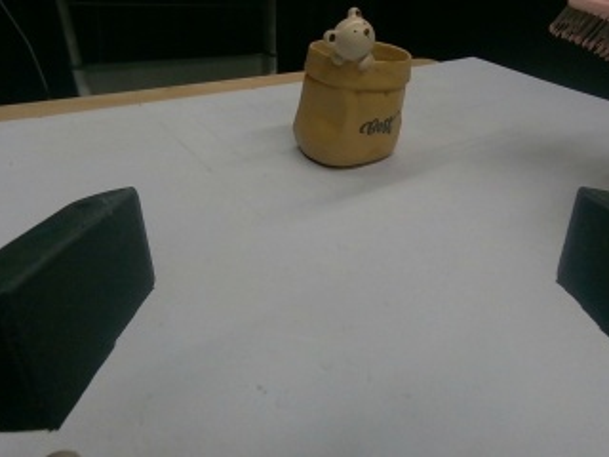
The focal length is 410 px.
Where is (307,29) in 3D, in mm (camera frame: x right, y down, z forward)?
(17, -956, 1984)

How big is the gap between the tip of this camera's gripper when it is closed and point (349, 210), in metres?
0.161

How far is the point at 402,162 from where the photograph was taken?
12.91 inches

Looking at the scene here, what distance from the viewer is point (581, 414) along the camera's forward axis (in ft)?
0.507

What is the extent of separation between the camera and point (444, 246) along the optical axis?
0.240m

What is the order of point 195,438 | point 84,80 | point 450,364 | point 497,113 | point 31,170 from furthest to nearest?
point 84,80, point 497,113, point 31,170, point 450,364, point 195,438

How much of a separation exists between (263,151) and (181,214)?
0.102 m

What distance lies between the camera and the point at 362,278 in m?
0.213

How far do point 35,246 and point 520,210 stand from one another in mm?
289

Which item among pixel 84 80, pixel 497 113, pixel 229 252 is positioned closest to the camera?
pixel 229 252

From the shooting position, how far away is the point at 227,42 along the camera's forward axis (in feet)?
5.629

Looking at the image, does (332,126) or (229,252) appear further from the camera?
(332,126)

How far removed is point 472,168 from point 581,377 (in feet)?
0.651

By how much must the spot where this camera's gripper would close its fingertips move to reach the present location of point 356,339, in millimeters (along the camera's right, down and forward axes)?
(10, 53, 74)

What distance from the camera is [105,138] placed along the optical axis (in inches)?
13.15

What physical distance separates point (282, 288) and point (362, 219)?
7.9cm

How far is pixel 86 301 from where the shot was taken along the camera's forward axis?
0.068m

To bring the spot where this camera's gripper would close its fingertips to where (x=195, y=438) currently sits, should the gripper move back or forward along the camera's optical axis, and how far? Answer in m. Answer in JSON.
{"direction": "forward", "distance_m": 0.037}

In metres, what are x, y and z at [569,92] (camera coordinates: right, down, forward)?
(0.364, -0.187, 0.537)

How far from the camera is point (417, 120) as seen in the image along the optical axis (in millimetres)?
408

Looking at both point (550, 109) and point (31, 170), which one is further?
point (550, 109)

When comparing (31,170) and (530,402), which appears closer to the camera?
(530,402)

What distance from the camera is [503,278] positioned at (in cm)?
21.8

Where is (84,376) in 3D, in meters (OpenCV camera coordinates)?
(-0.034, 0.023, 0.067)

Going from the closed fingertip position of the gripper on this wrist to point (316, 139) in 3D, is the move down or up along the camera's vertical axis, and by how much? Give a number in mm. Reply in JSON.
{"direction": "up", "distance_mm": 60}

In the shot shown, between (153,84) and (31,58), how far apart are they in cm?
39.1

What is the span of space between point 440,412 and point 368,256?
0.310ft
